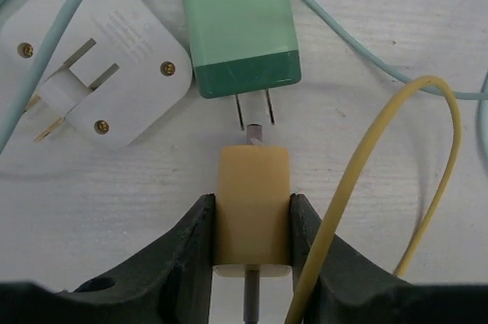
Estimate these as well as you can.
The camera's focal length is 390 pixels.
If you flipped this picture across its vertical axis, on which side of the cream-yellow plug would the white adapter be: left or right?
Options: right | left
right
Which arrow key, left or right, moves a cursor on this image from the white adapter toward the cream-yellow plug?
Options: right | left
right
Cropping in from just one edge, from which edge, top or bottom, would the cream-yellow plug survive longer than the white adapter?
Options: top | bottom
top
